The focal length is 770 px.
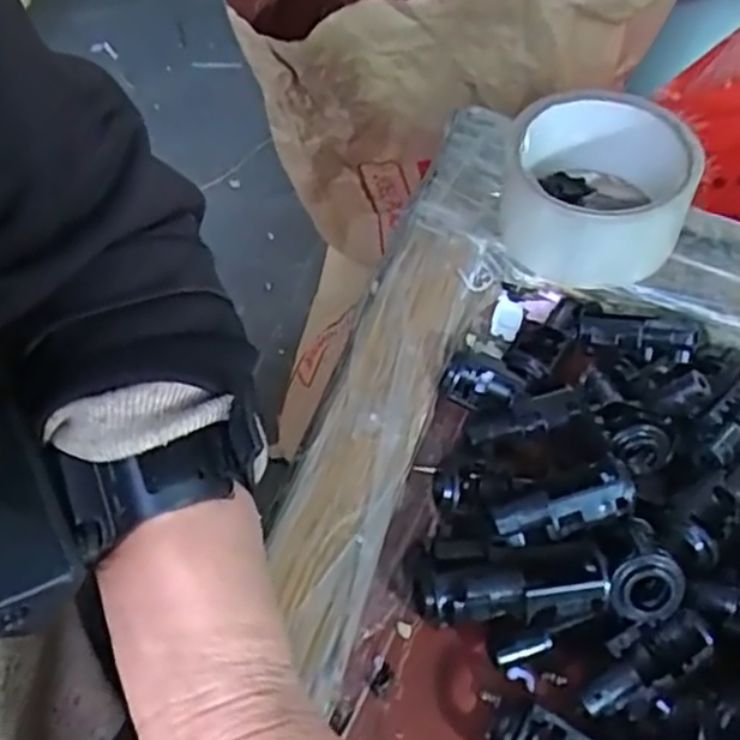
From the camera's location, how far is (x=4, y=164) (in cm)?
23.2

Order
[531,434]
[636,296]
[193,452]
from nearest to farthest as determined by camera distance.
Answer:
[193,452] → [531,434] → [636,296]

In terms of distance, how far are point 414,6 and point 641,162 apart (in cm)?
28.1

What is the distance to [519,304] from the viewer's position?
0.40 metres

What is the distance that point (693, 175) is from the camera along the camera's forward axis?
355mm

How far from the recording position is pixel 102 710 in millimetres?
357

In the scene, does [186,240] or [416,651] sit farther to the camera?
[416,651]

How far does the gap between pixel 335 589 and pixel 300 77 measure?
516mm

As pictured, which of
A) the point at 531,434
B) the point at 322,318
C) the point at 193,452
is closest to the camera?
the point at 193,452

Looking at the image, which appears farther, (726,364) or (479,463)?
(726,364)

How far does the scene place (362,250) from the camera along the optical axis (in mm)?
990

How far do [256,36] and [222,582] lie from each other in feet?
1.76

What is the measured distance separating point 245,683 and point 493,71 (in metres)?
0.59

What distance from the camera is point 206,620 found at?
22.7cm

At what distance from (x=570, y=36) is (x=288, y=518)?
1.561ft

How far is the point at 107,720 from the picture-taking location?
358 mm

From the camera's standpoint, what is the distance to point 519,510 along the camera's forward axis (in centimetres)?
29.8

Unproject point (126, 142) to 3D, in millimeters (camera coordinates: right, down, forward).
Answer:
(-87, -82, 273)

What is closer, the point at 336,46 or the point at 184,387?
the point at 184,387

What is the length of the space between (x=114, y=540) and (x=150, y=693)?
4.7 centimetres

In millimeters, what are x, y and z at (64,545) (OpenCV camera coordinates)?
(-91, 52, 229)

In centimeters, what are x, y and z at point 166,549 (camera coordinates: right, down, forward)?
(-6.1, 5.4, 23.4)

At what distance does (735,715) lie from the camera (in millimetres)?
260
